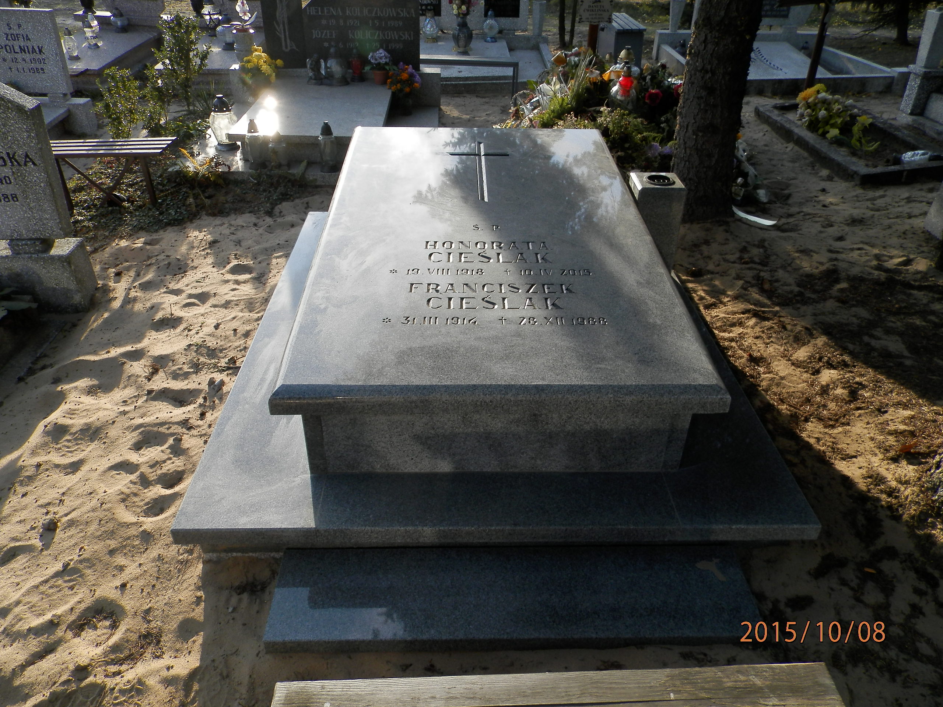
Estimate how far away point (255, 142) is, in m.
4.019
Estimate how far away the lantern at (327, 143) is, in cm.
371.1
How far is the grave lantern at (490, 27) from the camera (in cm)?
722.0
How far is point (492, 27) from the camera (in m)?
7.150
